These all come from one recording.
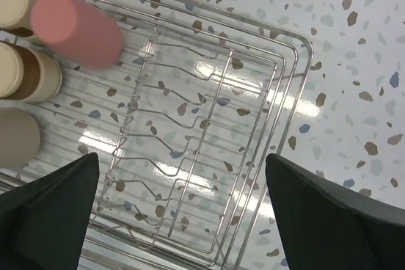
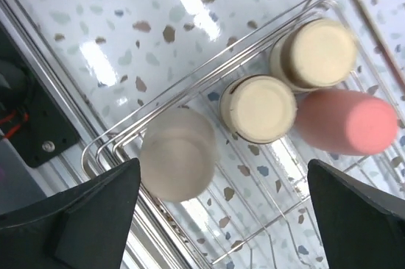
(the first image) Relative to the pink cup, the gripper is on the right.
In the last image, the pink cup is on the right.
